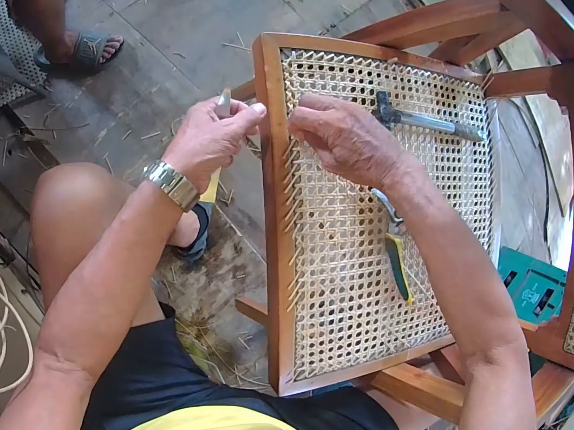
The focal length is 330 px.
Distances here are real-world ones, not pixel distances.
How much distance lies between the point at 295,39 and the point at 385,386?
21.39 inches

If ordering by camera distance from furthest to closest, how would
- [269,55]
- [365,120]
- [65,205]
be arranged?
1. [269,55]
2. [365,120]
3. [65,205]

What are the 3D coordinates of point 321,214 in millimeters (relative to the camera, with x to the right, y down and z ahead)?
(45, 0, 432)

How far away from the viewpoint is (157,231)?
0.301m

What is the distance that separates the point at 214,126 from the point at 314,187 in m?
0.161

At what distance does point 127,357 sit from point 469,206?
23.67 inches

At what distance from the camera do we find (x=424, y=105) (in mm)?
478

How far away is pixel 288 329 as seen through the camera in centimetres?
42.9

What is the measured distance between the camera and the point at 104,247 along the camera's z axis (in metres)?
0.275

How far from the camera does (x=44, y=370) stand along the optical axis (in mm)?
222

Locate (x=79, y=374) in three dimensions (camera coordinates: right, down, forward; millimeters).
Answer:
(-194, 156, 248)

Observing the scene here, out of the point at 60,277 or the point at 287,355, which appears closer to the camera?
the point at 60,277

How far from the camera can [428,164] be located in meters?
0.490

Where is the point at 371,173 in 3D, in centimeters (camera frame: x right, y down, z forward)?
(9.0, -4.3, 34.2)

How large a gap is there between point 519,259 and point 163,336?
4.253 feet

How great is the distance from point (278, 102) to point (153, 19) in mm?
603

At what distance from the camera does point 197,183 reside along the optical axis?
12.72 inches

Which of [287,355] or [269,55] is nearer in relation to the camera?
[269,55]

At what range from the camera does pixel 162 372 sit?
1.316ft

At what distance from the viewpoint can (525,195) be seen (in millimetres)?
1229

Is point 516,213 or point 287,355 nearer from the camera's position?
point 287,355

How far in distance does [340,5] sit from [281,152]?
0.797 m

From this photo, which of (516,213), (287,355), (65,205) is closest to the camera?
(65,205)
